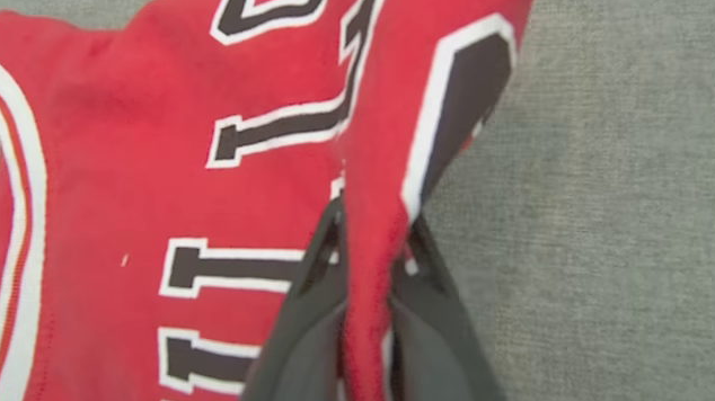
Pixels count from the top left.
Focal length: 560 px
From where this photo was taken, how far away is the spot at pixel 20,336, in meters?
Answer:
0.184m
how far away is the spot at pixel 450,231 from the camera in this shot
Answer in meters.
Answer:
0.161m
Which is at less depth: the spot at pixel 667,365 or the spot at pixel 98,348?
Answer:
the spot at pixel 667,365
